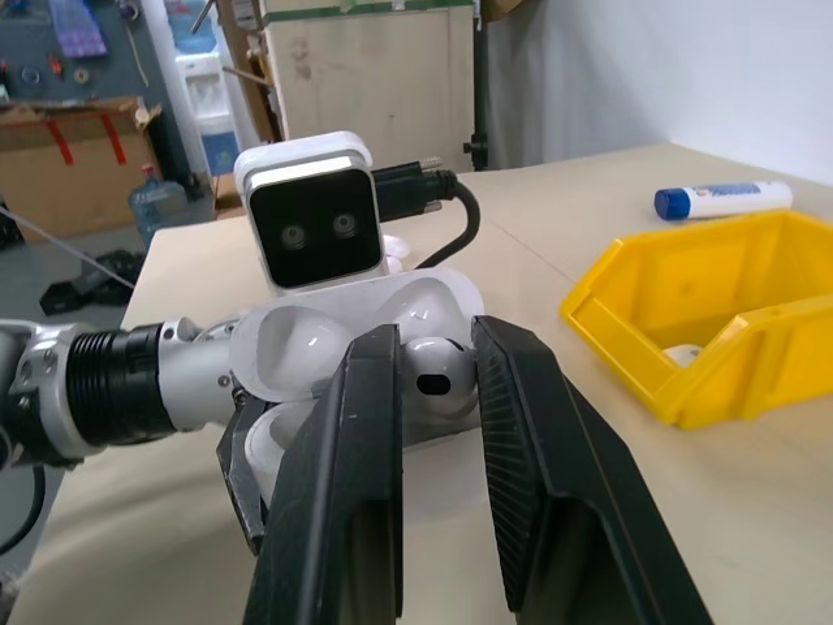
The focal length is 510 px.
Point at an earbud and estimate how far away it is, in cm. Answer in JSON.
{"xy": [437, 367], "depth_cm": 9.8}
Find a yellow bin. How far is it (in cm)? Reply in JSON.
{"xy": [738, 287], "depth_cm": 35.2}
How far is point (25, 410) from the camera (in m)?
0.206
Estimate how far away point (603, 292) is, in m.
0.329
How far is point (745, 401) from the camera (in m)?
0.272
